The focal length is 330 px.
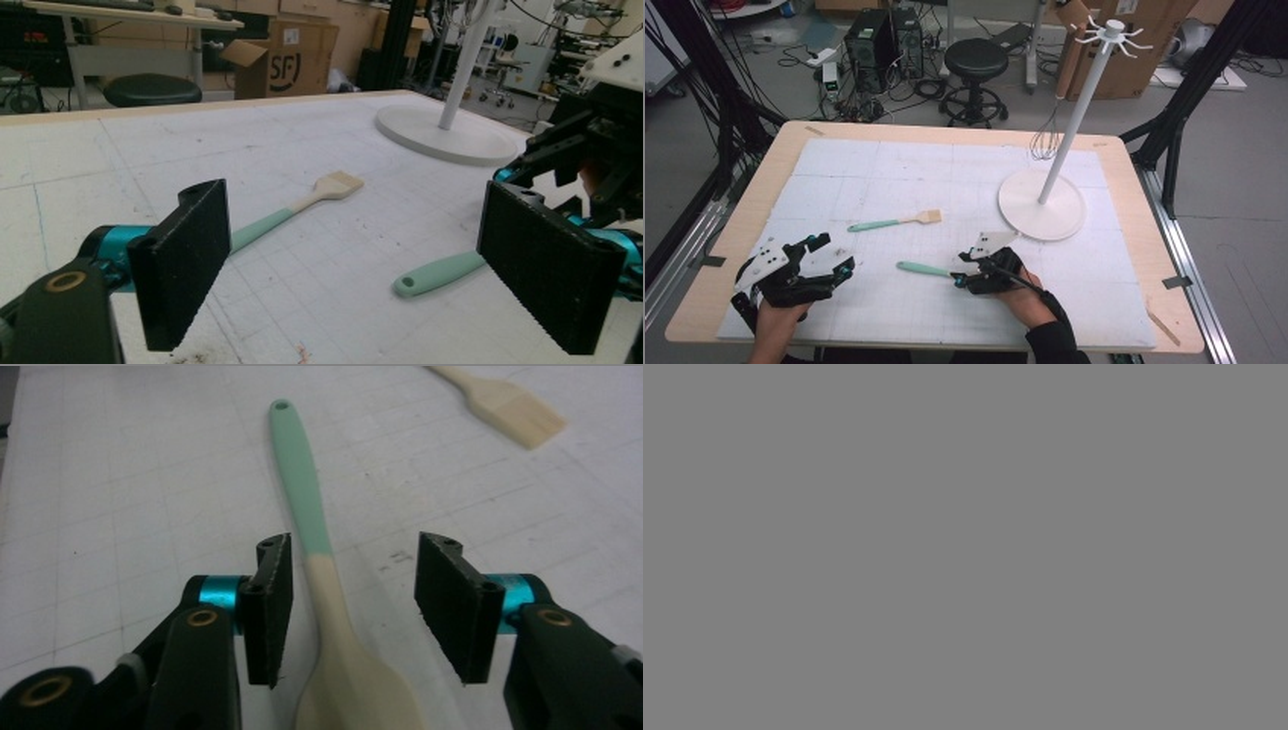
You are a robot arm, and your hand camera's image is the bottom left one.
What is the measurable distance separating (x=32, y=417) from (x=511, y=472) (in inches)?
10.42

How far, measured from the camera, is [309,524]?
146mm

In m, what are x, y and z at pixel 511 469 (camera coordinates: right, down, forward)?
(0.095, -0.039, 0.164)

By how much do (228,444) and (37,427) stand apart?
11.1 centimetres

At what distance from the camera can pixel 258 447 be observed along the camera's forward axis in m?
0.17

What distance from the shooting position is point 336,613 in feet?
0.41

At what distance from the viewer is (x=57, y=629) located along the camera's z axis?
122 mm

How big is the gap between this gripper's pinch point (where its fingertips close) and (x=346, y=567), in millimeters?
23

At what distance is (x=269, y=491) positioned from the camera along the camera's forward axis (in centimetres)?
15.7

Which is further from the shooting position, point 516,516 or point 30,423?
point 30,423

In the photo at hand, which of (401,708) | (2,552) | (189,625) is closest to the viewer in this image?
(189,625)

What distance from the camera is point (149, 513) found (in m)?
0.15

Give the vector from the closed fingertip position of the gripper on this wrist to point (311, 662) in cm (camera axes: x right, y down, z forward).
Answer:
(-1.2, 3.4, 0.3)

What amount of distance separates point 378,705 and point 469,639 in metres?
0.05

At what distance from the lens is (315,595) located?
0.13 metres

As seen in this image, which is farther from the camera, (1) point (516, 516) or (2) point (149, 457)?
(2) point (149, 457)

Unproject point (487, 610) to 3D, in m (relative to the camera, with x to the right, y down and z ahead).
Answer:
(0.034, 0.013, 0.067)

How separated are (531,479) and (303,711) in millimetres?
149

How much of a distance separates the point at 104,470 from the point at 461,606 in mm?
175

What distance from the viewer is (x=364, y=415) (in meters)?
0.19

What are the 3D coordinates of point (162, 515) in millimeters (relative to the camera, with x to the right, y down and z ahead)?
(-72, -14, 150)

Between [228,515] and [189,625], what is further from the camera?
[228,515]

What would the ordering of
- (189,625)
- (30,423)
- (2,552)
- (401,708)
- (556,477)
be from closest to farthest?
(189,625) < (401,708) < (2,552) < (556,477) < (30,423)

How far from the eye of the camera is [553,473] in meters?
0.16

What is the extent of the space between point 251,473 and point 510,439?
0.454 feet

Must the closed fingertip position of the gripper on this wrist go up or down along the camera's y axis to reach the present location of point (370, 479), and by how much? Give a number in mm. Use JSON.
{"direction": "up", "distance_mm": 40}

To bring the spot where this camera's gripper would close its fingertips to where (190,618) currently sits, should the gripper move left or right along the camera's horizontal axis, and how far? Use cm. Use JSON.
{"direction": "left", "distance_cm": 3.6}
